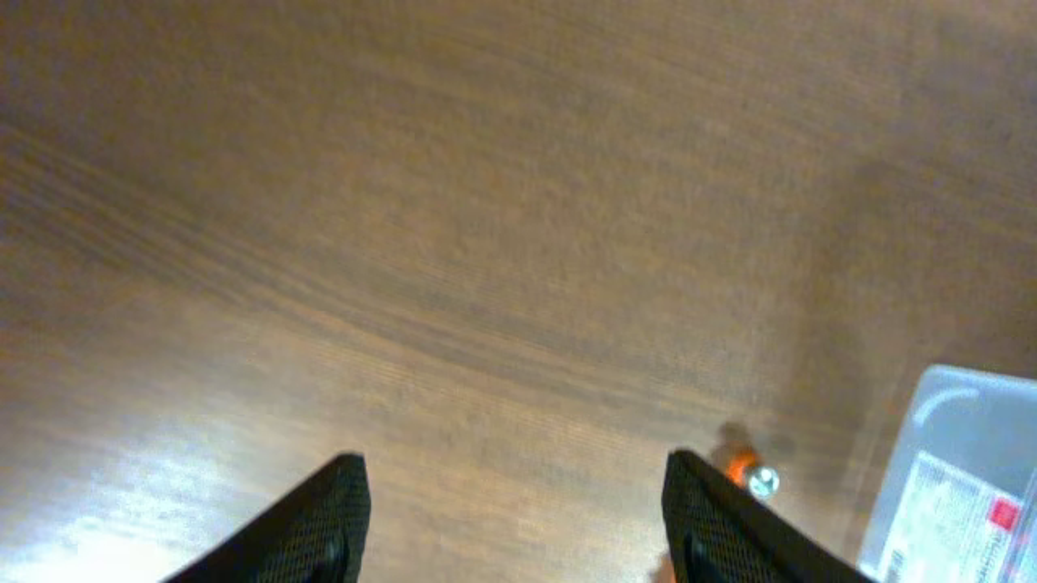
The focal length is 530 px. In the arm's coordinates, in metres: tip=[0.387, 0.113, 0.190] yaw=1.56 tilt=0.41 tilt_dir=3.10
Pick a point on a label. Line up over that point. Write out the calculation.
Label: at (956, 519)
Where the gripper would land: (512, 335)
Offset right in the picture: about 0.205 m
Offset up in the picture: about -0.074 m
Picture right, in the arm's axes = (cos(yaw), sin(yaw)) = (cos(1.56), sin(1.56)) = (0.011, 1.000)
Picture up, in the arm's axes = (-sin(yaw), cos(yaw)) = (-1.000, 0.011)
Move = offset right * picture right + offset up * picture up = 0.205 * (0.011, 1.000) + (-0.074) * (-1.000, 0.011) = (0.076, 0.204) m
Target = tip + move = (0.387, 0.113) + (0.076, 0.204) = (0.463, 0.317) m
Length of the move = sqrt(0.076^2 + 0.204^2) = 0.218 m
Lined up to begin with (within 0.02 m)? 0.218 >= 0.02, so no
